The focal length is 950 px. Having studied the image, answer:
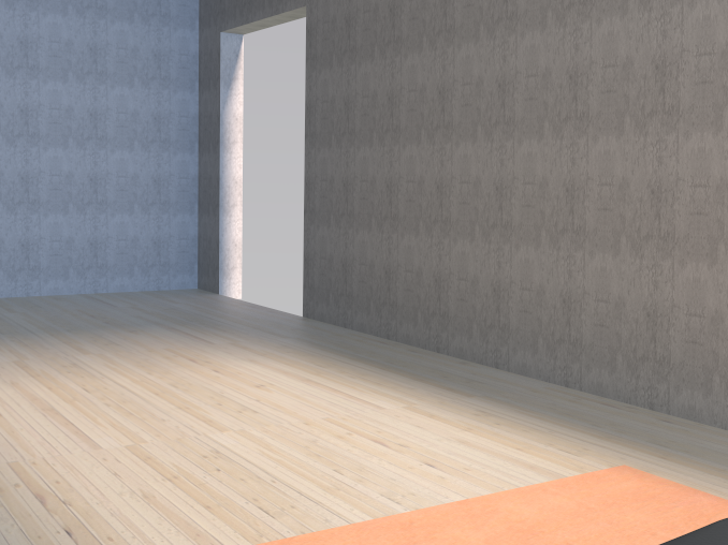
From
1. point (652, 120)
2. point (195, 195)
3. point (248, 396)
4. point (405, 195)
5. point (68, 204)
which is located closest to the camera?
point (652, 120)

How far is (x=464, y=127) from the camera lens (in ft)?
15.8

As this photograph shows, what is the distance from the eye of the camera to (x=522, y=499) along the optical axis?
2719 mm

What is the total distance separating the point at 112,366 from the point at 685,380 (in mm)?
2658

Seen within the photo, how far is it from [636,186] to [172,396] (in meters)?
2.10

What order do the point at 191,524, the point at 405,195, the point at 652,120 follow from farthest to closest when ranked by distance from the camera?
the point at 405,195 → the point at 652,120 → the point at 191,524

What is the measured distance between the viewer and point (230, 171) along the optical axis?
25.0ft

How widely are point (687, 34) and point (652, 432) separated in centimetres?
153

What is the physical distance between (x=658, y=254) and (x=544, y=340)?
2.62 feet

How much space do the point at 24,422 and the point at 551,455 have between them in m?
1.92

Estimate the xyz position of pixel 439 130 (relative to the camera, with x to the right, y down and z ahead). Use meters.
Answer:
(0.40, -0.75, 5.01)

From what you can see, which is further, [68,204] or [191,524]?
[68,204]

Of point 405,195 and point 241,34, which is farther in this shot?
point 241,34

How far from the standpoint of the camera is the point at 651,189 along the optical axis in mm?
3766

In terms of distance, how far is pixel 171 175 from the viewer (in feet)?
25.7

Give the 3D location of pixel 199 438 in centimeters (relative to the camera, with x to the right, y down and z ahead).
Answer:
(-57, 58, 338)

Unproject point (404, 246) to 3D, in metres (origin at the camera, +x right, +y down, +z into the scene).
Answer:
(0.23, -0.15, 5.34)

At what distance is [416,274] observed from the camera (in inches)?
207

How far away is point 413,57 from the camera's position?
519 centimetres

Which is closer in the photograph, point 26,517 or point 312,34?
point 26,517

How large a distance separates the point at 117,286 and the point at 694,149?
5.26 m

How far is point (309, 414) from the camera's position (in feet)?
12.2

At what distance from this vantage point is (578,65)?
13.4 ft
